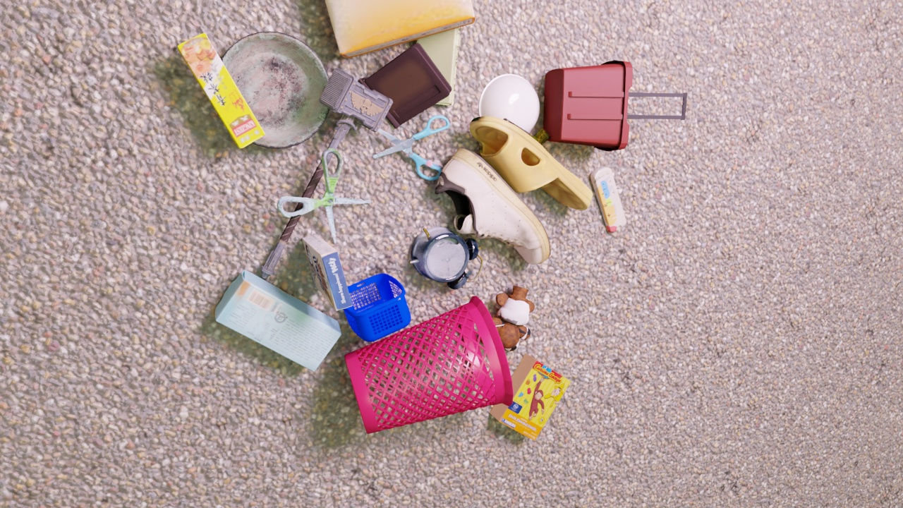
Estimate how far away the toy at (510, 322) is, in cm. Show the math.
Edge pixels: (513, 286), (513, 350)
Real span across the line of sight ~ 11.1 cm
Span in pixels = 350 - 286 = 64 px
Focal length ~ 650 px
Distance = focal length * real span / span in pixels = 650 * 11.1 / 64 = 112.7 cm
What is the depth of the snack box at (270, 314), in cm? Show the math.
Edge pixels: (225, 292), (330, 351)
Real span across the line of sight ~ 18.0 cm
Span in pixels = sqrt((330 - 225)**2 + (351 - 292)**2) = 120 px
Distance = focal length * real span / span in pixels = 650 * 18.0 / 120 = 97.5 cm
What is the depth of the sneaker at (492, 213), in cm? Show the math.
Edge pixels: (447, 161), (540, 263)
Real span across the line of sight ~ 22.4 cm
Span in pixels = sqrt((540 - 447)**2 + (263 - 161)**2) = 138 px
Distance = focal length * real span / span in pixels = 650 * 22.4 / 138 = 105.5 cm
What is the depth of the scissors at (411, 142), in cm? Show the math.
Edge pixels: (378, 129), (447, 129)
Real span across the line of sight ~ 10.7 cm
Span in pixels = 447 - 378 = 69 px
Distance = focal length * real span / span in pixels = 650 * 10.7 / 69 = 100.8 cm
